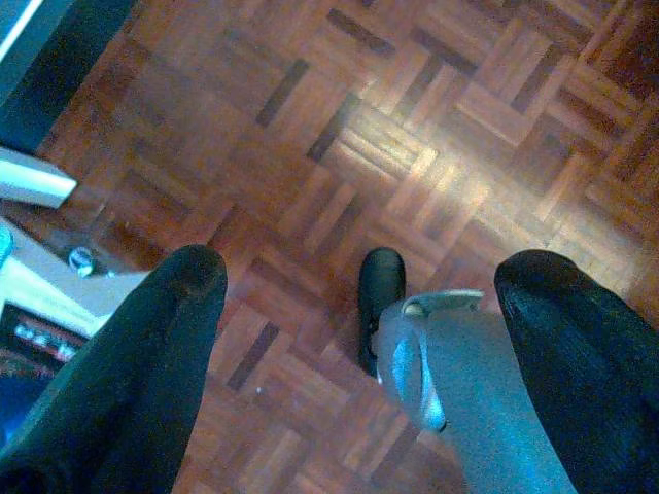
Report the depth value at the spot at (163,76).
Estimated at 64.0 cm.
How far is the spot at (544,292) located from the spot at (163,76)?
About 68.9 cm apart.
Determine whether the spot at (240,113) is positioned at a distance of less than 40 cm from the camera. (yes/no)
No.
